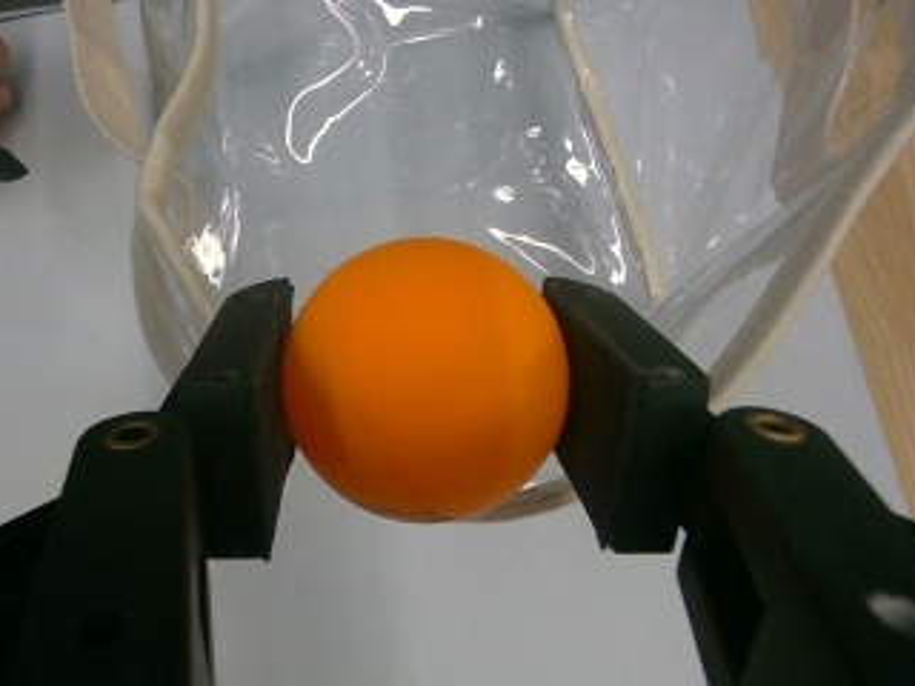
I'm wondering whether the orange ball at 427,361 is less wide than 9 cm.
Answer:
Yep
